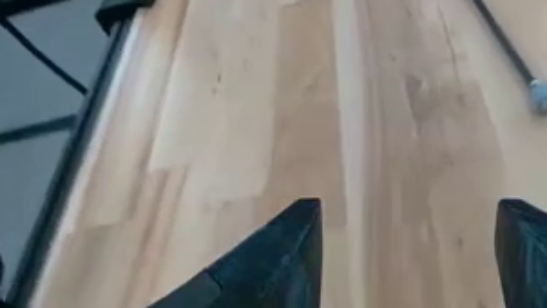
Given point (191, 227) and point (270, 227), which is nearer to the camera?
point (270, 227)

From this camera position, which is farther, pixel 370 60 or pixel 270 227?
pixel 370 60

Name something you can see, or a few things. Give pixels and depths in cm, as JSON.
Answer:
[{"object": "grey hacksaw", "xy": [535, 6], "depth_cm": 36.7}]

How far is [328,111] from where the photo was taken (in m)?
0.373

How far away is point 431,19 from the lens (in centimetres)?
39.8

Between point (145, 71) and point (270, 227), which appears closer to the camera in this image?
point (270, 227)

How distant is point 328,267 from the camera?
297 mm

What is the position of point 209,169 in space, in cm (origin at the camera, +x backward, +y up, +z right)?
(-37.7, -0.9, -3.8)

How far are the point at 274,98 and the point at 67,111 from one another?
1806mm

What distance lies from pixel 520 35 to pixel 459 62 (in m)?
0.044

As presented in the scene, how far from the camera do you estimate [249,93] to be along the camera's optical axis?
41.5cm

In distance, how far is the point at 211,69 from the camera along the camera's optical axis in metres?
0.450

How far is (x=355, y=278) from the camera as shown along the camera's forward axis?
0.287 meters

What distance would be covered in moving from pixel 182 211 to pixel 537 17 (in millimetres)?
256

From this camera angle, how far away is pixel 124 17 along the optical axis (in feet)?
1.821

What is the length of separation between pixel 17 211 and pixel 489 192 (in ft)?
5.667

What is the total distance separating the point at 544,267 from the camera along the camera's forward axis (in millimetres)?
80

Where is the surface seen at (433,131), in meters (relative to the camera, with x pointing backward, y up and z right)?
(-0.330, 0.013, 0.093)
